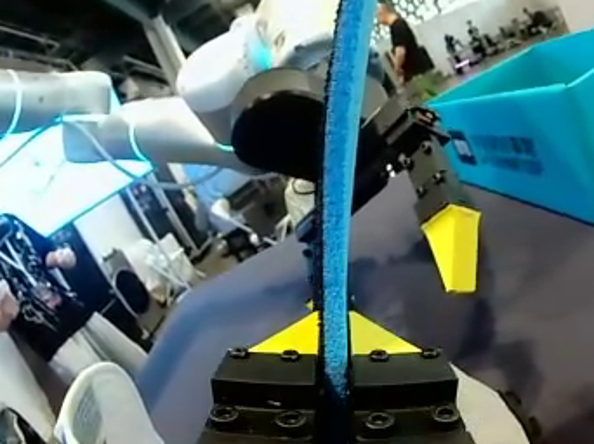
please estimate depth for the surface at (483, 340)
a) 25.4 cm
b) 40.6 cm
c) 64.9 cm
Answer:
a) 25.4 cm
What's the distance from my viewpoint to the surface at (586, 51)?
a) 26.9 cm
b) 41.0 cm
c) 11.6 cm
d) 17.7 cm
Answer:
b) 41.0 cm
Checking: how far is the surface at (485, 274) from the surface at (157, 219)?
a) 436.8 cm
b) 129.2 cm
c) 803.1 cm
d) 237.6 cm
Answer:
a) 436.8 cm
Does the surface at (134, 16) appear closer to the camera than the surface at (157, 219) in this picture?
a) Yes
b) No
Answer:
b) No
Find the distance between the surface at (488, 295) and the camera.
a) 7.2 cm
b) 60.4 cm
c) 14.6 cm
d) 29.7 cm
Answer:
d) 29.7 cm
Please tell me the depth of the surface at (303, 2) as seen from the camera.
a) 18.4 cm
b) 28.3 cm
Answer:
b) 28.3 cm
